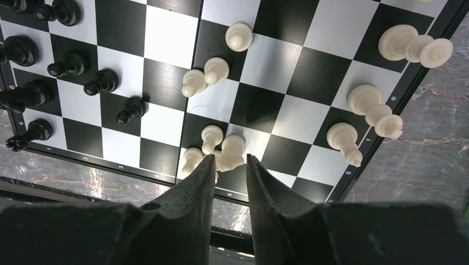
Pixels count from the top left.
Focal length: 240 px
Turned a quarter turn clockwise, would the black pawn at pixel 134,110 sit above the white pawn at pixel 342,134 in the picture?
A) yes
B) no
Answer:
A
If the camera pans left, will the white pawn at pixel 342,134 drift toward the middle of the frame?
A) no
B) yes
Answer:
A
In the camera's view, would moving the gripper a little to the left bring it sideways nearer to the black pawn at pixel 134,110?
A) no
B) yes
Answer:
B
